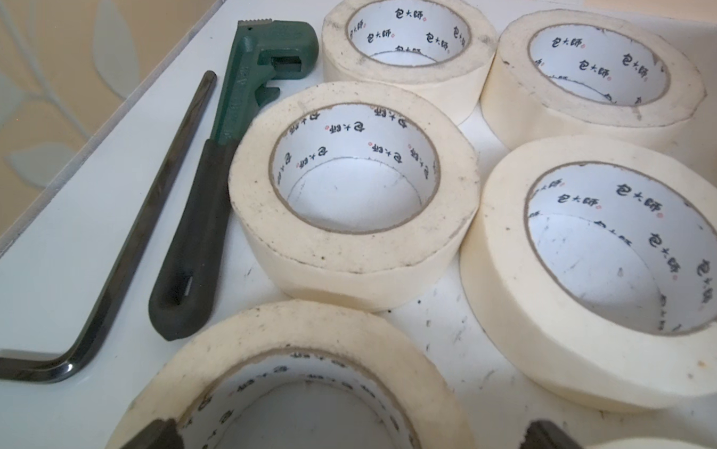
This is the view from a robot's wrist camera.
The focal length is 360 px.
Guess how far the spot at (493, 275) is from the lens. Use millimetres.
About 144 mm
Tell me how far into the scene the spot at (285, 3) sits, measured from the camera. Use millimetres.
About 326 mm
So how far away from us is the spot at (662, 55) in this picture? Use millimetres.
About 224 mm
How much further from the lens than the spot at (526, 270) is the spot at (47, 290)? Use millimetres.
About 29 mm
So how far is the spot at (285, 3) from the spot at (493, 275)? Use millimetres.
About 299 mm
